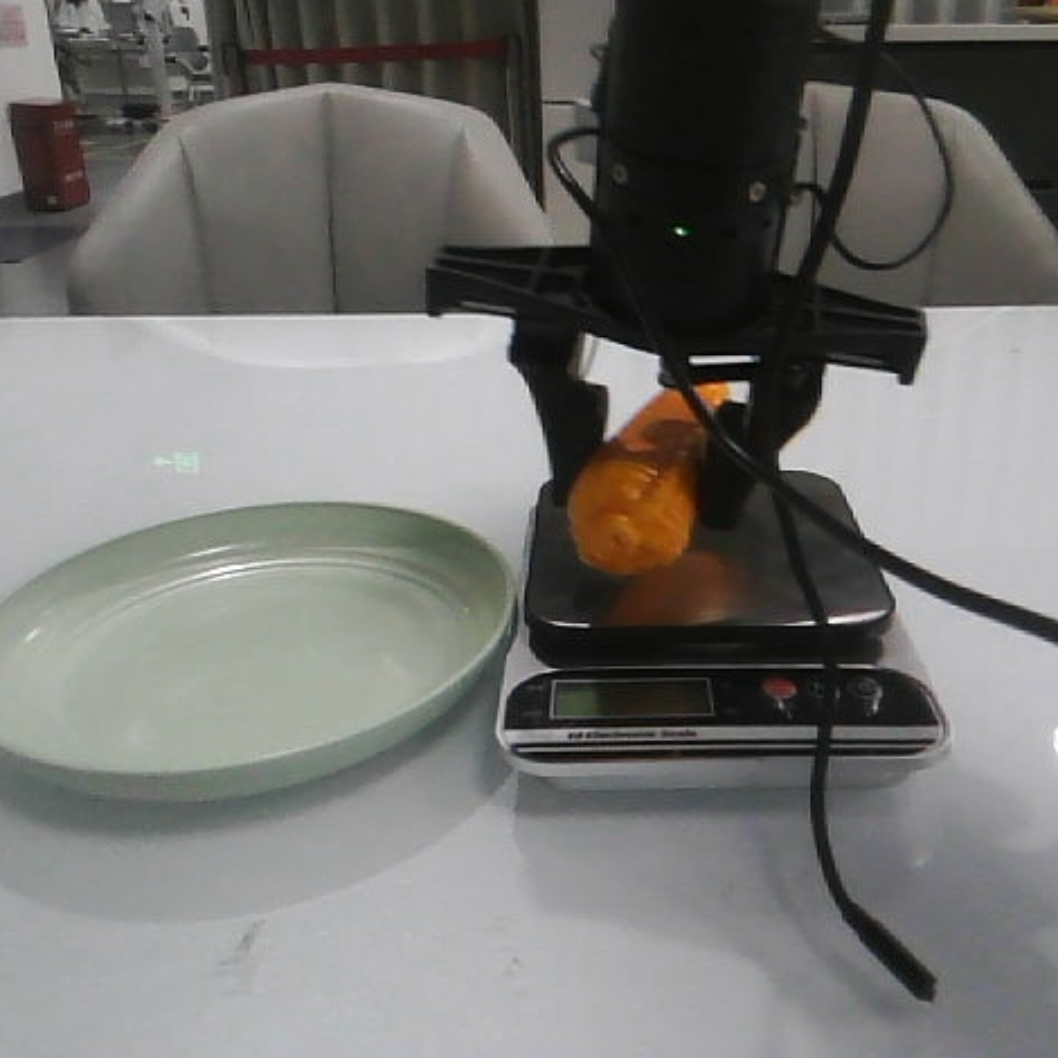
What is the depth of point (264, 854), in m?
0.346
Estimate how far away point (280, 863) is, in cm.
34.2
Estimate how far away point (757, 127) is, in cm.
29.7
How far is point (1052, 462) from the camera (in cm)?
64.1
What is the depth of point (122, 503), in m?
0.598
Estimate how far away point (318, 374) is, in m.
0.815
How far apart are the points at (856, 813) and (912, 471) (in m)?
0.307
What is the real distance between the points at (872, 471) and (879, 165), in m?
0.690
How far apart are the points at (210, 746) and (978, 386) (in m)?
0.582
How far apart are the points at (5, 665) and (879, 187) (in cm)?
102.5
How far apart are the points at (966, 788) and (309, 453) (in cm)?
44.3
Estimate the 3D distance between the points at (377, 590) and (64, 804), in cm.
15.5
